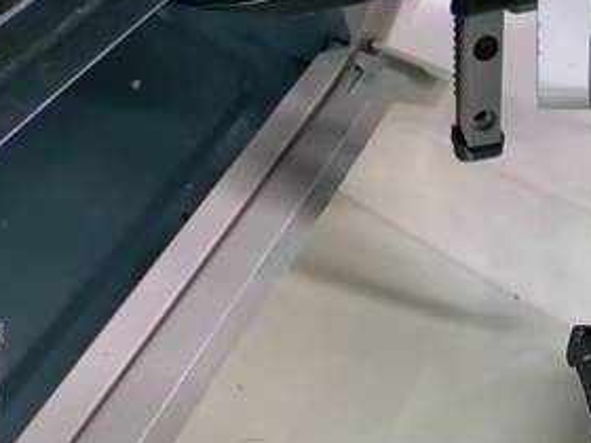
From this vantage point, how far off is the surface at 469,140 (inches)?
Its depth is about 8.3 in.

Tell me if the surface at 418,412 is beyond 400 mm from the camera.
nope

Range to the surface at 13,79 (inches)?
Close to 6.3 in.

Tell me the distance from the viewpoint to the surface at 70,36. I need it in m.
0.172 m from the camera.

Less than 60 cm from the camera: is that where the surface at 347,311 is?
yep

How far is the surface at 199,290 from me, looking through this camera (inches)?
The depth is 8.7 in.

